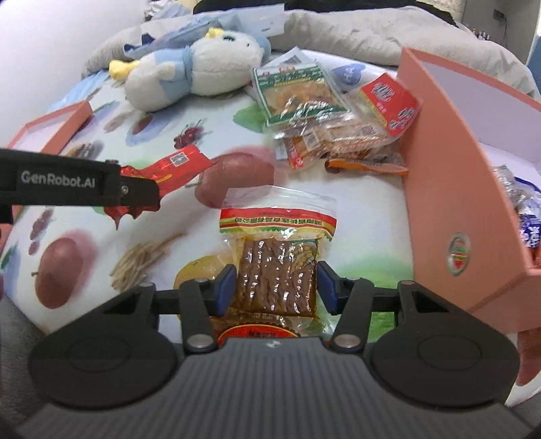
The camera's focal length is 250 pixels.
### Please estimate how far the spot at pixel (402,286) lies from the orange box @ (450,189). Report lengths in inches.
3.8 inches

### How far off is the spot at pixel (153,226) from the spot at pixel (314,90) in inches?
9.6 inches

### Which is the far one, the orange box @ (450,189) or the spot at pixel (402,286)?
The orange box @ (450,189)

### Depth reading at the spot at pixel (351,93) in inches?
11.2 inches

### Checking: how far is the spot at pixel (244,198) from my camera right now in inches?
7.0 inches

